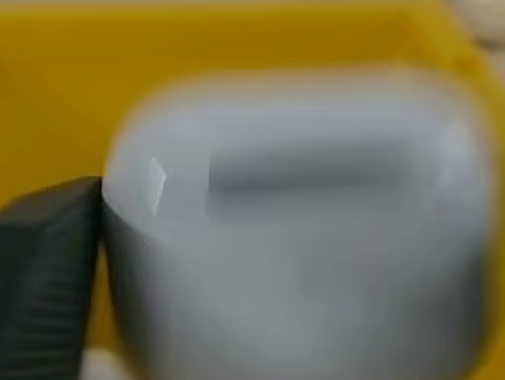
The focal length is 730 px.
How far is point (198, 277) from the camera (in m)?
0.088
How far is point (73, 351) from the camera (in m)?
0.082
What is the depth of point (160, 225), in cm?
8.9
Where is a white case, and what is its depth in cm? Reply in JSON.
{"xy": [302, 240], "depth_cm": 8.7}
